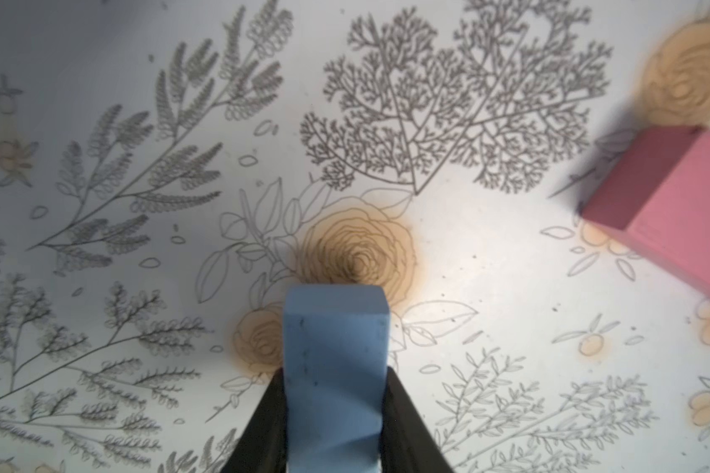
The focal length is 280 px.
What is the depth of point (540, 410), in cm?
10.9
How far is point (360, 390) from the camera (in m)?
0.08
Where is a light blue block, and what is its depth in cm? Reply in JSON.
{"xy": [335, 316], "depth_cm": 7.3}
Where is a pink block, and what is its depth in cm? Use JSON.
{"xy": [659, 203], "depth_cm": 7.2}
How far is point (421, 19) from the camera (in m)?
0.07
